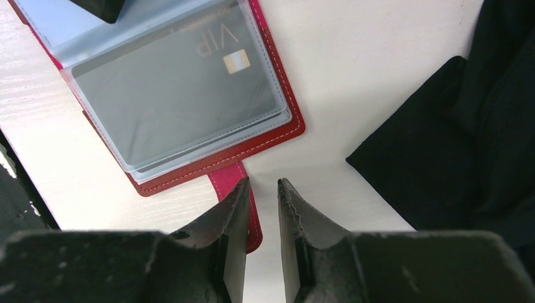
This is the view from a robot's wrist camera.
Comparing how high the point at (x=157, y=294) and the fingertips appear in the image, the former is lower.
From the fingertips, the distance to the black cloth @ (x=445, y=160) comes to 10.3 cm.
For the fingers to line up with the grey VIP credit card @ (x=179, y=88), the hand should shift 4.1 cm to the left.
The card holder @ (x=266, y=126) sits 3.1 cm from the gripper's fingertips.
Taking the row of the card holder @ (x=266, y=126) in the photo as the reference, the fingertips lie below it.
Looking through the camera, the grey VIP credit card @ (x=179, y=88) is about 13.3 cm away.
